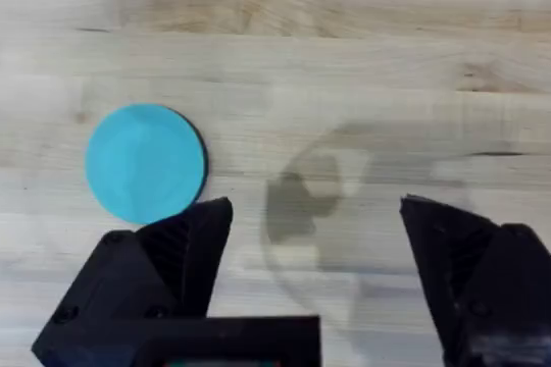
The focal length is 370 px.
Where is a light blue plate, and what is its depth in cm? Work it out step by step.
Position in the image: (147, 156)
Opposite edges: (89, 182), (201, 141)
Apparent span = √((201 − 89)² + (182 − 141)²) = 119 px
Physical span ≈ 11.7 cm
Depth = focal length × physical span ÷ apparent span = 370 × 11.7 ÷ 119 = 36.4 cm
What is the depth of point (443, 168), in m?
0.36
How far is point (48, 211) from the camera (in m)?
0.37
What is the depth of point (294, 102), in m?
0.36
